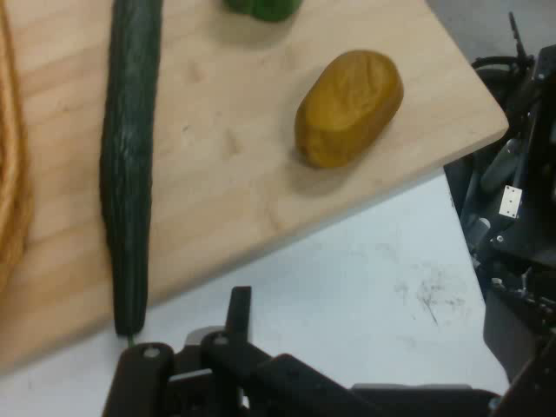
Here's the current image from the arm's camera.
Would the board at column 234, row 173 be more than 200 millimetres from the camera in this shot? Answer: yes
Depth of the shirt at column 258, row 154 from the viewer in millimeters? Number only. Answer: not found
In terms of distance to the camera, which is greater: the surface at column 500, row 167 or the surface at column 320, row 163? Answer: surface at column 500, row 167
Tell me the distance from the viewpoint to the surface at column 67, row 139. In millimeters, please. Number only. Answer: 400
